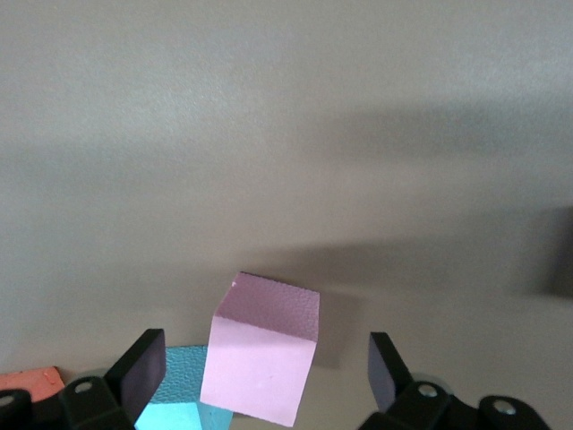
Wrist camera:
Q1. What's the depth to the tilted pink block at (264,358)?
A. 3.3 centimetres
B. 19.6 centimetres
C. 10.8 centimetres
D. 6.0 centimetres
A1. B

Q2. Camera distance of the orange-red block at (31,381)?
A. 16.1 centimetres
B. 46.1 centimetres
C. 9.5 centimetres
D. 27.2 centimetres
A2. D

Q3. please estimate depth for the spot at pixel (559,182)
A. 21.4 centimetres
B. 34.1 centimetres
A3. A

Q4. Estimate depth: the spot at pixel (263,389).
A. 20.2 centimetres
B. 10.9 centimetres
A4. A

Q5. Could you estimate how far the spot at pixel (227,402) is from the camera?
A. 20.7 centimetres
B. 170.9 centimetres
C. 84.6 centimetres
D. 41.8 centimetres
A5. A

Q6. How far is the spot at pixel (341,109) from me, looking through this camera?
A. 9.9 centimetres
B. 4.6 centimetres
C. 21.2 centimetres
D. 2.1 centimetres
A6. C

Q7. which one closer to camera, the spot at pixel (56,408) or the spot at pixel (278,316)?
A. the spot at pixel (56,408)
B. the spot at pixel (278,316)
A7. A

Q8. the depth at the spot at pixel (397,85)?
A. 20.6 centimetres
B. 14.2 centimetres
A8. A

